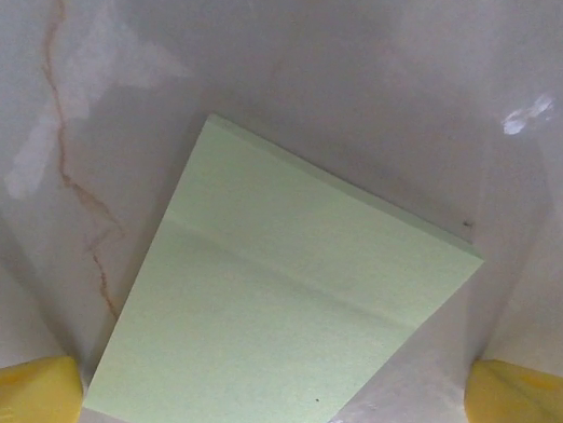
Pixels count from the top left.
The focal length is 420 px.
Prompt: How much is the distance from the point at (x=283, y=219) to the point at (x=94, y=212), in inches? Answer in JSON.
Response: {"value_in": 1.3}

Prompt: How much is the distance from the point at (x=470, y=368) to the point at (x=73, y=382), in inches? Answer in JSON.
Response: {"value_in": 3.4}

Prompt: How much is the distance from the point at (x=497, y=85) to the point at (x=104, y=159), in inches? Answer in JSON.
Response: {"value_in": 2.4}

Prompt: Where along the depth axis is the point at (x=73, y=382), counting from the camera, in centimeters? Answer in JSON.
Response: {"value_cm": 8.9}

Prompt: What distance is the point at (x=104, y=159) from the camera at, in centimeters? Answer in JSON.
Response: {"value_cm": 6.9}

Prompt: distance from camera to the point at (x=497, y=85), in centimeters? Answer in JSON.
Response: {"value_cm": 6.3}

